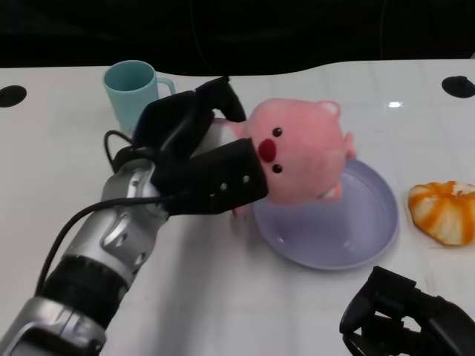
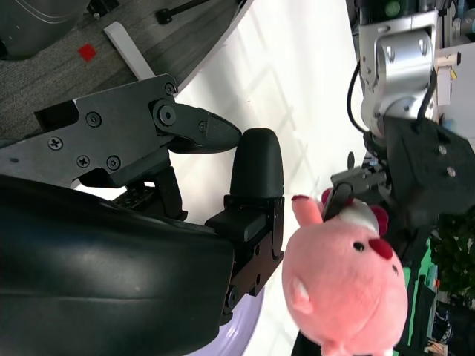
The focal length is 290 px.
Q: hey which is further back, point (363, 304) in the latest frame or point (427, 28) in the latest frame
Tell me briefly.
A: I think point (427, 28) in the latest frame.
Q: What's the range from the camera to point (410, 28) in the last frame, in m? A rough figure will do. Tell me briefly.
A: Approximately 0.25 meters.
